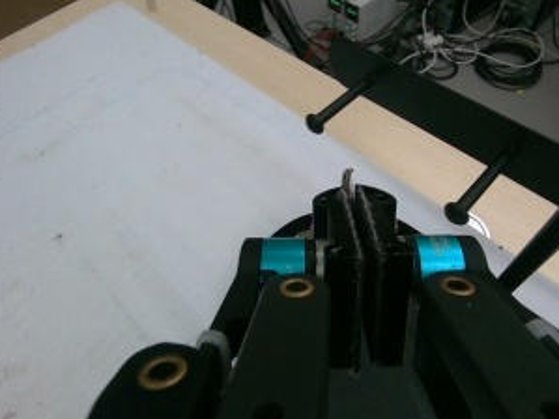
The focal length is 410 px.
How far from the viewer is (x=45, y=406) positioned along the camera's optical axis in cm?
30.2

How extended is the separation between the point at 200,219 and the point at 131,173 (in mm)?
96

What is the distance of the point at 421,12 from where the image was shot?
1.506 metres

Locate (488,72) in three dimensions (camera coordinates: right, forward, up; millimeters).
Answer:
(793, 1477, 521)

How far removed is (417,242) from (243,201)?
0.296 metres

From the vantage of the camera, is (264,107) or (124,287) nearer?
(124,287)

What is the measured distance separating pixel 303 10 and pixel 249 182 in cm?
155.0

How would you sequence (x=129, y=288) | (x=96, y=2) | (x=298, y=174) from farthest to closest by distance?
1. (x=96, y=2)
2. (x=298, y=174)
3. (x=129, y=288)

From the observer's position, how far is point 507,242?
339mm

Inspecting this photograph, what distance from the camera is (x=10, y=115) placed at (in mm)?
482

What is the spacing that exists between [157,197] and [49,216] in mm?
103

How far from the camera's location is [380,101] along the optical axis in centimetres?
18.1

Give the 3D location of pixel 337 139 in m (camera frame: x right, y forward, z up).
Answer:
(0.061, 0.421, 0.073)

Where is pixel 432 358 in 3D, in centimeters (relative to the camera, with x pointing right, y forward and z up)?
(2.7, 7.0, -2.6)

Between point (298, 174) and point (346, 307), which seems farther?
point (298, 174)

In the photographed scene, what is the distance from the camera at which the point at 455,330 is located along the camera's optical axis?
0.193 ft

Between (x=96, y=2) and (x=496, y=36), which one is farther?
(x=496, y=36)

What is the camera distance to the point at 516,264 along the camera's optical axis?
20.1 cm

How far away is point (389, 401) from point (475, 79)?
1.528m

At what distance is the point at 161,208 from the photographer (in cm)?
38.3

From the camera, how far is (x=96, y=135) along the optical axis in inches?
17.59

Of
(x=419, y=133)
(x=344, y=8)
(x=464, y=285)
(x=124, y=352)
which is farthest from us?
(x=344, y=8)

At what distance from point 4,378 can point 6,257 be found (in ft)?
0.359
